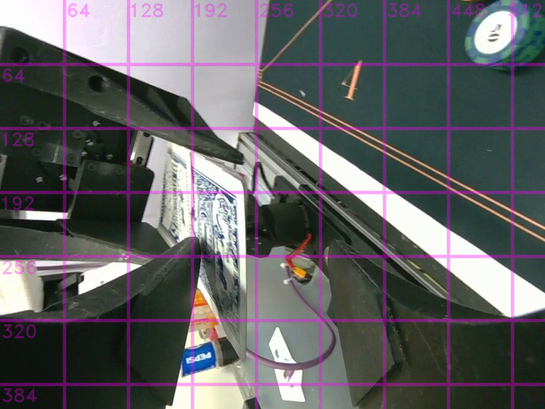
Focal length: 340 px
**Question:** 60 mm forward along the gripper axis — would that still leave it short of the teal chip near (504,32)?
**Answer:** yes

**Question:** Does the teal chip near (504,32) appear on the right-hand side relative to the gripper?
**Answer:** yes

